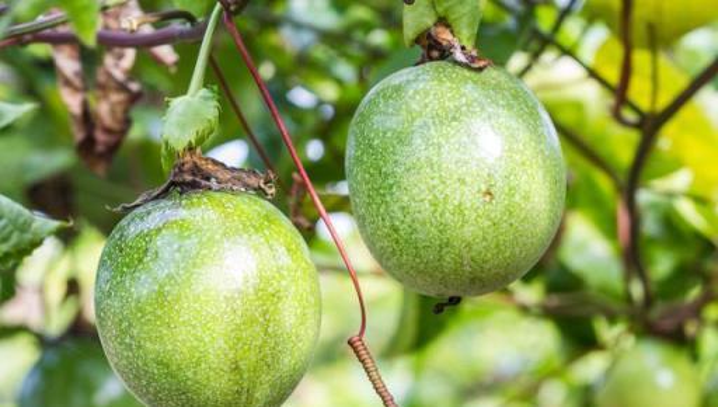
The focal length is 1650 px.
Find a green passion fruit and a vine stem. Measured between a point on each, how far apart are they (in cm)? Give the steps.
Green passion fruit: pixel (453, 177), depth: about 42.4 cm
Vine stem: pixel (297, 162), depth: about 44.9 cm
Offset in the image plane: about 4.1 cm
Depth offset = 44.9 - 42.4 = 2.5 cm
Straight-line distance = sqrt(offset in the image plane^2 + depth offset^2) = sqrt(4.1^2 + 2.5^2) = 4.8 cm
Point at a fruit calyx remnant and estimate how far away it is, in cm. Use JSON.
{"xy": [206, 180], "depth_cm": 44.2}
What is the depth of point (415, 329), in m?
0.670
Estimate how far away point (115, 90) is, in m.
0.544
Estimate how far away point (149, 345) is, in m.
0.414
